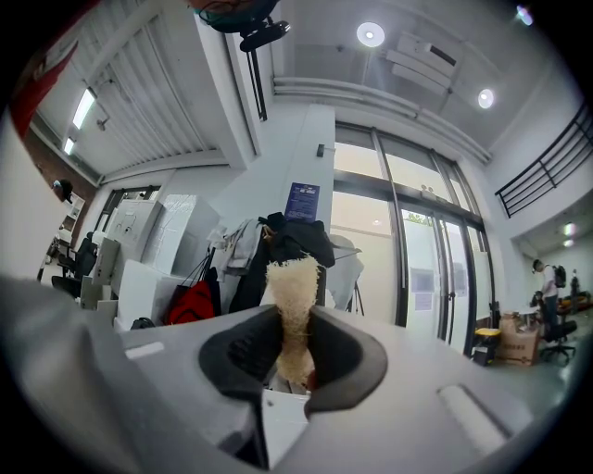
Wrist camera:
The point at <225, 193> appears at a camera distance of 57.4 in.
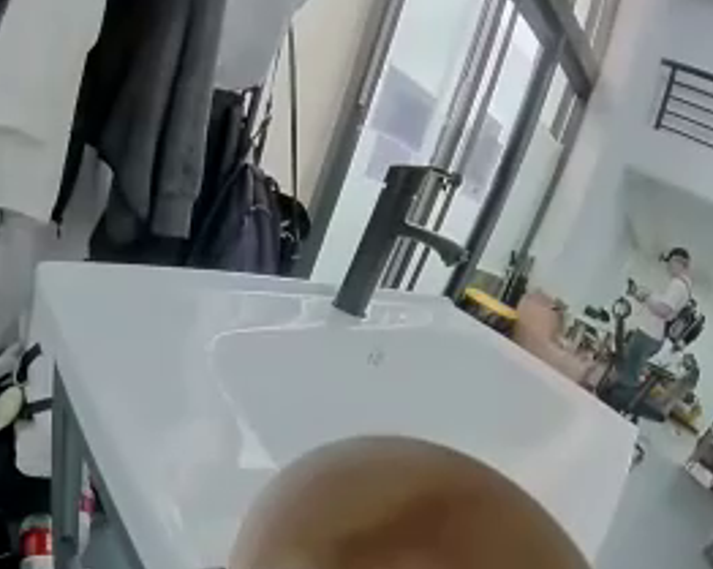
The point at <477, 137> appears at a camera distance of 106.6 in.
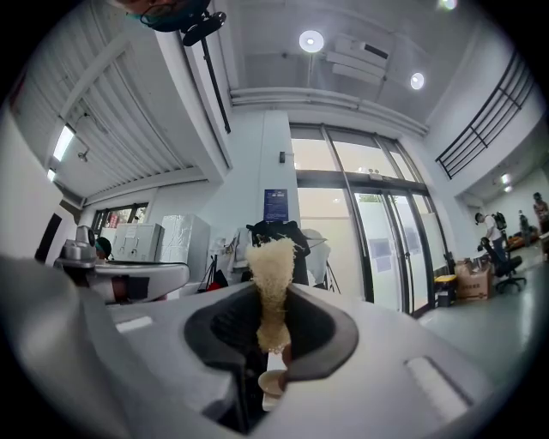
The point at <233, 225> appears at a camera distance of 60.6 in.
